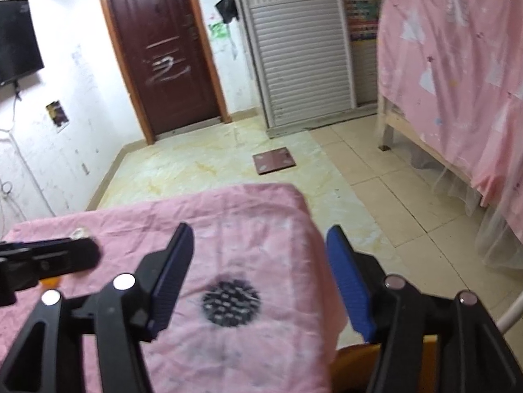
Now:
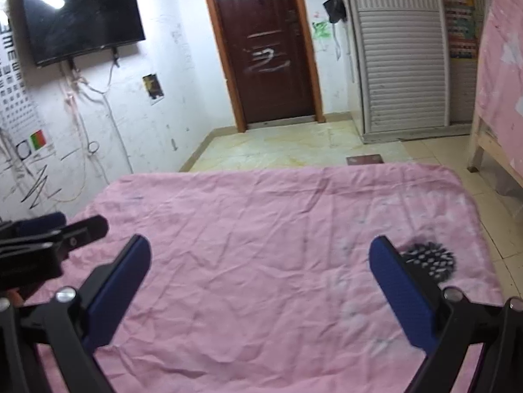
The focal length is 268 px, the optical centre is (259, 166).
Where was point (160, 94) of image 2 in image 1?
[65, 120]
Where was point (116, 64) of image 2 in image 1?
[19, 98]
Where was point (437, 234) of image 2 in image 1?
[246, 270]
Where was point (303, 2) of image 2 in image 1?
[198, 5]
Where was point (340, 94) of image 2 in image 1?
[242, 92]
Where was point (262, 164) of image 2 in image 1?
[172, 175]
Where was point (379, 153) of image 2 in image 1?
[285, 146]
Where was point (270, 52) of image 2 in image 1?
[170, 60]
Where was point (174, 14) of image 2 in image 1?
[73, 35]
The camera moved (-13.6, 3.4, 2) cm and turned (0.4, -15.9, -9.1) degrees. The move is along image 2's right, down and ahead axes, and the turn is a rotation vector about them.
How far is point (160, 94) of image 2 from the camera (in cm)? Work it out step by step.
Match in image 1: (65, 120)
Lens distortion: too large to triangulate
Depth ≈ 193.4 cm
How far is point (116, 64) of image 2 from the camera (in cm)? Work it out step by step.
Match in image 1: (19, 98)
Lens distortion: too large to triangulate
Depth ≈ 143.5 cm
